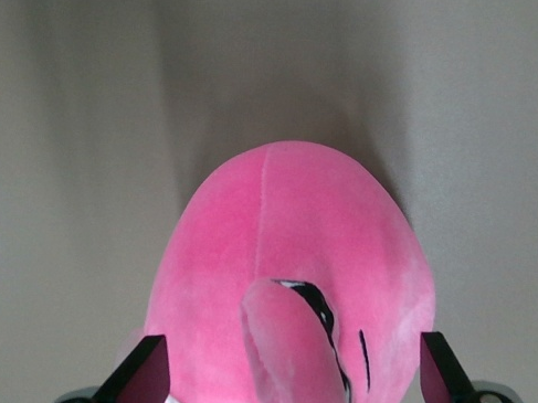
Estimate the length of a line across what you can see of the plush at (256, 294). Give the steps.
True size ≈ 15.0 cm
Edges: (151, 294), (433, 294)
Size in the image = 433 - 151 = 282 px
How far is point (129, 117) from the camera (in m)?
0.30
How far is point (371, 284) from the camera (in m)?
0.20
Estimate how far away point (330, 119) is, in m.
0.29
